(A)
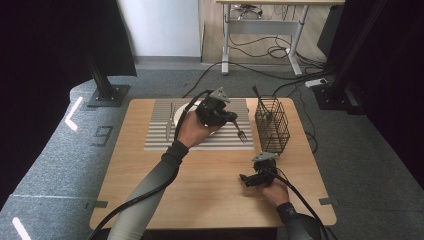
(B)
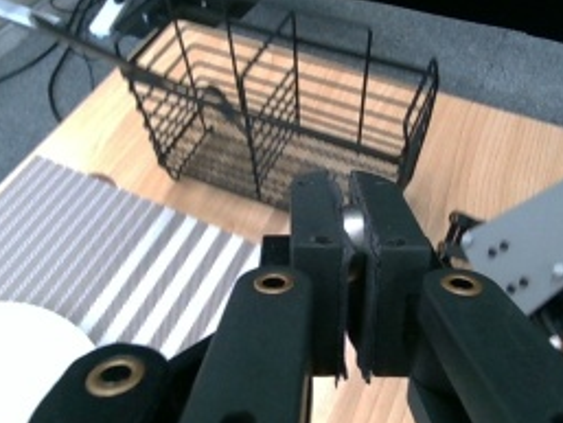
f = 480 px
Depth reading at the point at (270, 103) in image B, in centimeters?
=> around 47.4 cm
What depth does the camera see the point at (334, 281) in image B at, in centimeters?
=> around 8.6 cm
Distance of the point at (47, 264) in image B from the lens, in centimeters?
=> around 39.6 cm
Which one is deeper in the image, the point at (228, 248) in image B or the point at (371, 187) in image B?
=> the point at (228, 248) in image B
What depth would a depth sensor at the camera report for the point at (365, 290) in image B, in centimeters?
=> around 9.2 cm
